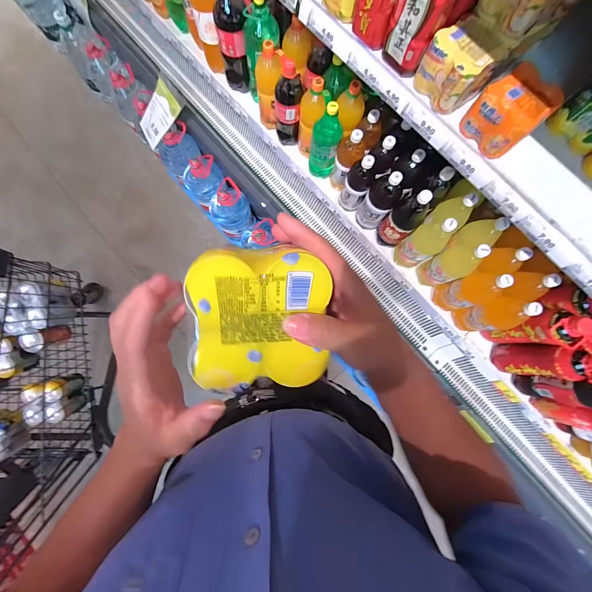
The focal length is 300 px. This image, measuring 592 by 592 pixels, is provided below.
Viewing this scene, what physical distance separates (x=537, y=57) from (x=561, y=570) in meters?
0.920

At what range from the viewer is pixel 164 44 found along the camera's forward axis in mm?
1093

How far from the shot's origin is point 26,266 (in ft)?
2.468

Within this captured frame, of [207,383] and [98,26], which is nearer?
[207,383]

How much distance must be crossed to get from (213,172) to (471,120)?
0.846 m

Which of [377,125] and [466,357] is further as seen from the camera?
[466,357]

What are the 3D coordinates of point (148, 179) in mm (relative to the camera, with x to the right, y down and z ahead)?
(-693, -545, 1386)

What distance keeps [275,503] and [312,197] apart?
38.62 inches

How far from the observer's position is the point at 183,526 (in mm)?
244

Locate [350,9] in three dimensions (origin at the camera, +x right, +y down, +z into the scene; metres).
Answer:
(0.111, -0.591, 0.612)

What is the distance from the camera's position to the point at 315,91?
79.1cm

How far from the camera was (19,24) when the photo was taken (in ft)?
4.657

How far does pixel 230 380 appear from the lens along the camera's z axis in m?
0.243

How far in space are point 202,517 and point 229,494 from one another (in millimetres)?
26

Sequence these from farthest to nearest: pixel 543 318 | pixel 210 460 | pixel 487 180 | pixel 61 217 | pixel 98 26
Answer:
pixel 61 217 > pixel 98 26 > pixel 543 318 > pixel 487 180 > pixel 210 460

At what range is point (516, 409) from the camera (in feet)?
3.077

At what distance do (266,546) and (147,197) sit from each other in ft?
5.062

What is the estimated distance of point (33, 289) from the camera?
778 millimetres

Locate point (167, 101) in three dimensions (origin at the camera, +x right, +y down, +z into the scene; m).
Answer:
(-0.444, -0.675, 1.024)

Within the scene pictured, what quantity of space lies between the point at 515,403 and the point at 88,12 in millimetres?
2052

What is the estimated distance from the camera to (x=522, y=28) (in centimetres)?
51.6

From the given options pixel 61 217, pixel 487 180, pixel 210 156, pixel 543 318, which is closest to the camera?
pixel 487 180

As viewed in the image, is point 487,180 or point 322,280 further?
point 487,180
